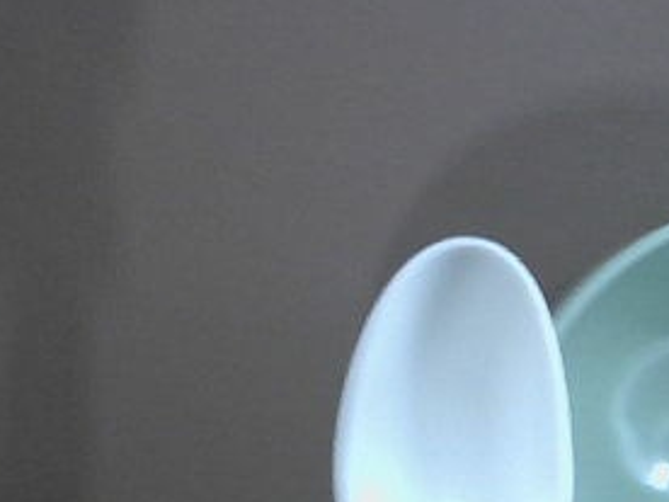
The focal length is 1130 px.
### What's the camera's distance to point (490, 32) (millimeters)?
305 millimeters

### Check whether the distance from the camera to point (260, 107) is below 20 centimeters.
No

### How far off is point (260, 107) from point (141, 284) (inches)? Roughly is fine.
2 inches

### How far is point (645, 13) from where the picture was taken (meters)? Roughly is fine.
0.31 meters

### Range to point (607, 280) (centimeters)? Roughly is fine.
26 centimeters

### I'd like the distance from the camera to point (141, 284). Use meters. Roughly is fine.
0.30 meters

